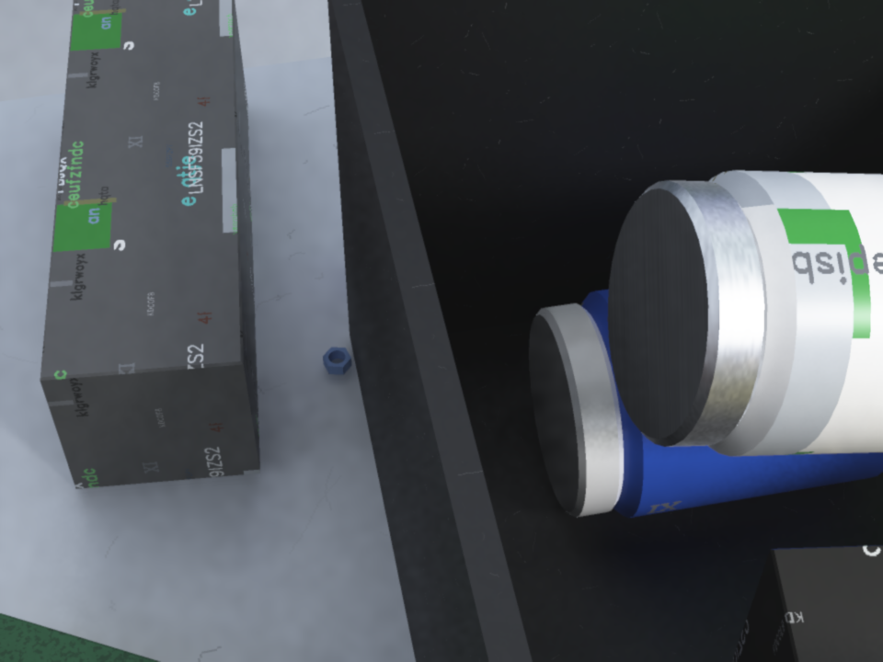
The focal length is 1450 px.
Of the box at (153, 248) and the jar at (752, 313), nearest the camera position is the jar.
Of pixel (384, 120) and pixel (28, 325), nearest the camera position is pixel (384, 120).
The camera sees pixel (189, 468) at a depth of 522 mm.
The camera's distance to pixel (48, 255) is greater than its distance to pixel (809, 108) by 85 mm.
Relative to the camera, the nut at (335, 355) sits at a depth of 563 mm.
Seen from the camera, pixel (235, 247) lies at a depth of 514 mm.
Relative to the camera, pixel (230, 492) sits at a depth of 525 mm.
